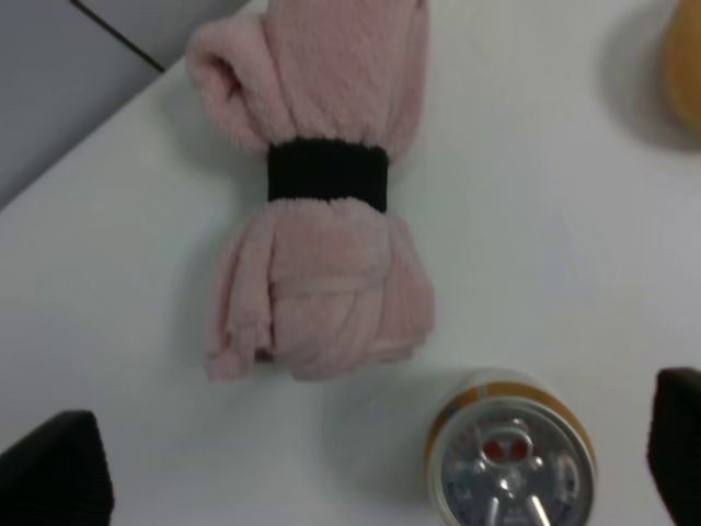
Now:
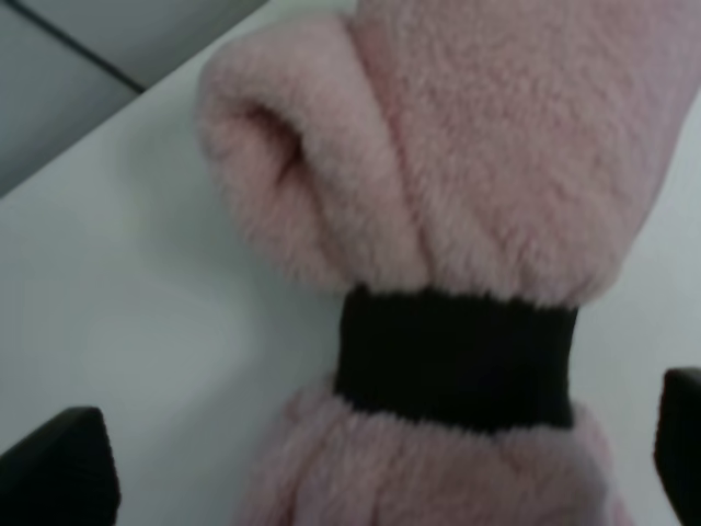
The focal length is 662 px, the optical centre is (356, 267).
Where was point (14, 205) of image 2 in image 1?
[94, 138]
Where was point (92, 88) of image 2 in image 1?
[135, 70]
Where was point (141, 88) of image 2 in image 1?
[163, 69]
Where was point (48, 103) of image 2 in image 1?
[111, 80]
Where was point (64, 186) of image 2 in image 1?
[121, 126]
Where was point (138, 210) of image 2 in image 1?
[163, 137]
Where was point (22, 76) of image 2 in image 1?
[96, 65]
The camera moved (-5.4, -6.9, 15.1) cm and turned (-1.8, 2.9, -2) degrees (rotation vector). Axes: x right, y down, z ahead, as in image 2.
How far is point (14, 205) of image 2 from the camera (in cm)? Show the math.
Same point in image 1: (94, 138)
Lens distortion: small
With the camera's turn undone = (94, 138) rotated by (1.8, -2.9, 2) degrees = (58, 103)
Disparity in y = 103 − 205 = -102 px
Pixels from centre = 103 − 267 = -164 px
Depth = (focal length × move down − pixels from centre × move ahead) ÷ disparity = (662 × (-6.9) − (-164) × 15.1) ÷ (-102) = (-4567.8 − (-2476.4)) ÷ (-102) = -2091.4 ÷ (-102) = 20.5 cm
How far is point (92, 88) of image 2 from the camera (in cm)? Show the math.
Same point in image 1: (135, 70)
Lens distortion: small
With the camera's turn undone = (135, 70) rotated by (1.8, -2.9, 2) degrees = (102, 35)
Disparity in y = 35 − 88 = -53 px
Pixels from centre = 35 − 267 = -232 px
Depth = (focal length × move down − pixels from centre × move ahead) ÷ disparity = (662 × (-6.9) − (-232) × 15.1) ÷ (-53) = (-4567.8 − (-3503.2)) ÷ (-53) = -1064.6 ÷ (-53) = 20.1 cm
